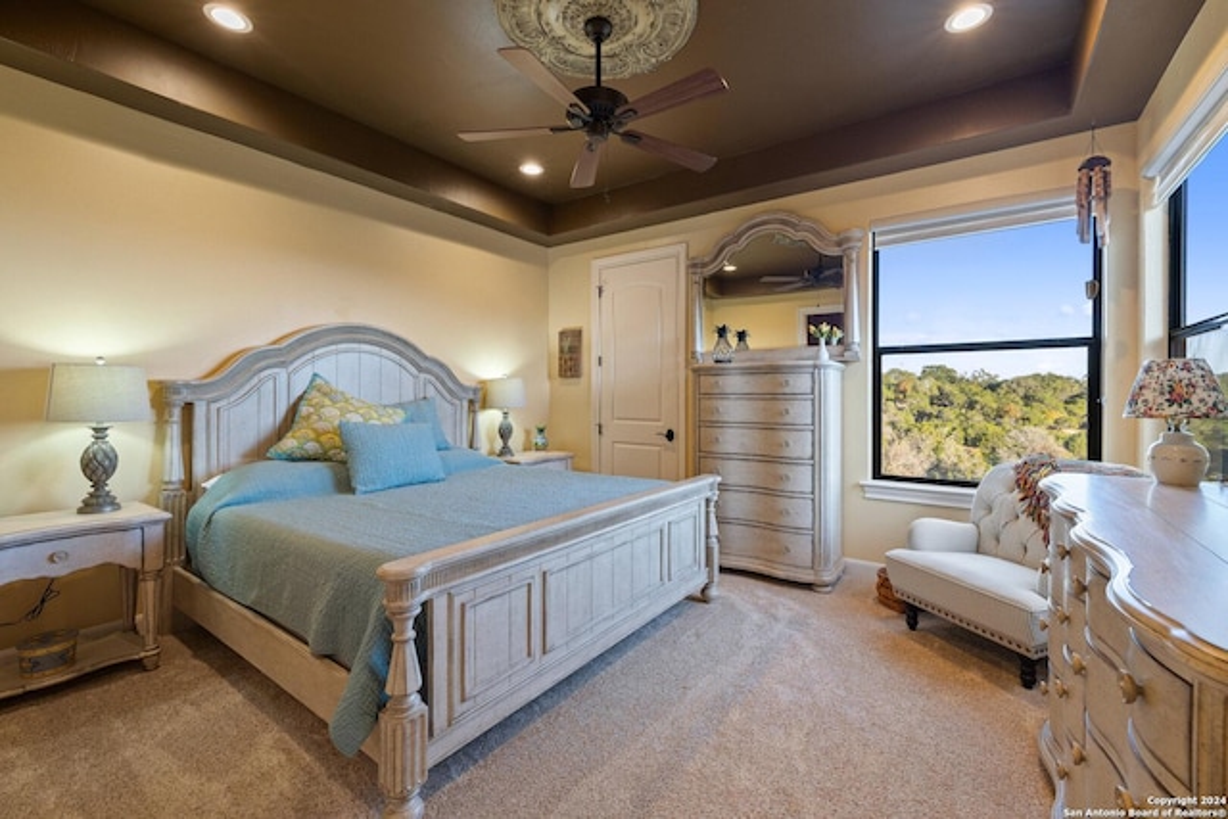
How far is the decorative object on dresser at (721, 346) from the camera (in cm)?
407.4
